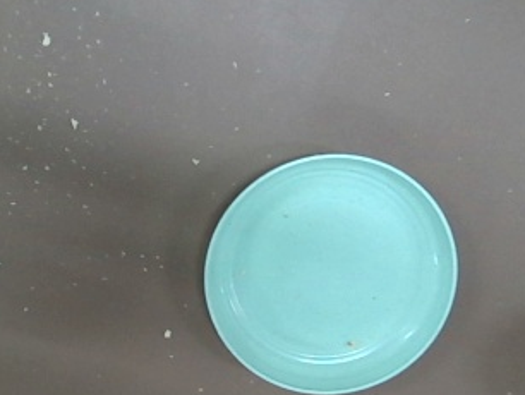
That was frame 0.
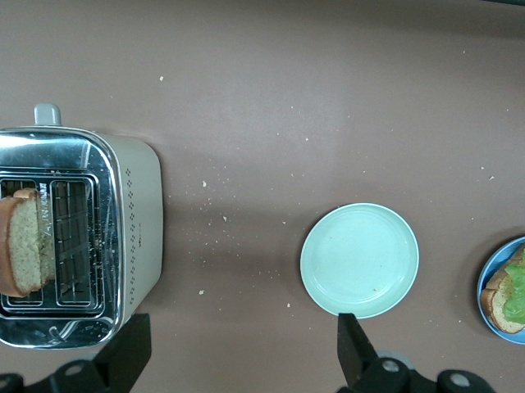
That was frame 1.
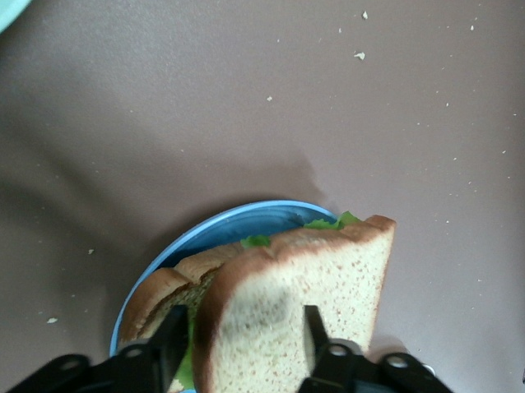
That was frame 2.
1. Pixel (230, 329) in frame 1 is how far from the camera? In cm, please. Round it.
55 cm
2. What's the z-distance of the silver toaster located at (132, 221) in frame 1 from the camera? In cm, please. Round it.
38 cm
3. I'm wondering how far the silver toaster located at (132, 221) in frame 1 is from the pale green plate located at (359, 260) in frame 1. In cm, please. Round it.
37 cm
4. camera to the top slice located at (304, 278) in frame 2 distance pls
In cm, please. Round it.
16 cm
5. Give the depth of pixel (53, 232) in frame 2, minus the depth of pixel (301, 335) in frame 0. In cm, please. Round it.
-38 cm
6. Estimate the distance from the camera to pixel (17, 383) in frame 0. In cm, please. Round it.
55 cm
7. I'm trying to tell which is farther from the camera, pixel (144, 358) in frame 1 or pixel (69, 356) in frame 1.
Pixel (69, 356) in frame 1
